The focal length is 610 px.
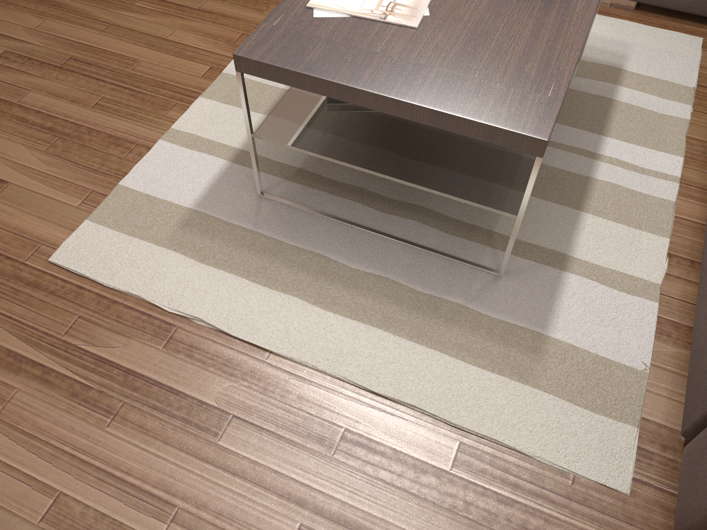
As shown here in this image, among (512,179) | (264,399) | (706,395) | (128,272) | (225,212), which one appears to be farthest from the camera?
(225,212)

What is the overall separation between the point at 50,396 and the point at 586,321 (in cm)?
152

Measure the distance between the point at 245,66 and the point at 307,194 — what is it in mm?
540

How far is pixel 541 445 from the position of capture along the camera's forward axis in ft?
5.13

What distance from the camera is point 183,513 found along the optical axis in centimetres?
147

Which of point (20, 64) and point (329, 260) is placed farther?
point (20, 64)

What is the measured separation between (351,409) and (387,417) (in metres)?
0.10

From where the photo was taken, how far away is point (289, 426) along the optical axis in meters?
1.60

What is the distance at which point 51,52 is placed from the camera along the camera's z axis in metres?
2.59

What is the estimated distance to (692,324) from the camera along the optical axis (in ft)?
5.87

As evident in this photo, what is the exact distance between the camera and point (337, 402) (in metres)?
1.64

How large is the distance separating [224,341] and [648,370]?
1.19 m

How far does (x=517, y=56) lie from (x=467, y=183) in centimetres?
36

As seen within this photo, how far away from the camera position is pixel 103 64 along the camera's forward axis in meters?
2.54

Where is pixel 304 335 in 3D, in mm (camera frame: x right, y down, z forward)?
(-142, 201, 1758)

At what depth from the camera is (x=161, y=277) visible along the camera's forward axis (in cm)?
188

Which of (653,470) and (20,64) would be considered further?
(20,64)

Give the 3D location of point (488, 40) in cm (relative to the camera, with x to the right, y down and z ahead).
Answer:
(37, -62, 168)

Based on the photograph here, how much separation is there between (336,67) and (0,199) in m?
1.29

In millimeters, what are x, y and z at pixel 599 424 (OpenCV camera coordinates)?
(645, 419, 1604)

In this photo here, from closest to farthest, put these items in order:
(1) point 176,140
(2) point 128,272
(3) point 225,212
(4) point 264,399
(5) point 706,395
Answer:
(5) point 706,395 → (4) point 264,399 → (2) point 128,272 → (3) point 225,212 → (1) point 176,140

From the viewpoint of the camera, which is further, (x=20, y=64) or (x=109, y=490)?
(x=20, y=64)

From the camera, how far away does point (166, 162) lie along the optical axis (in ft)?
7.14
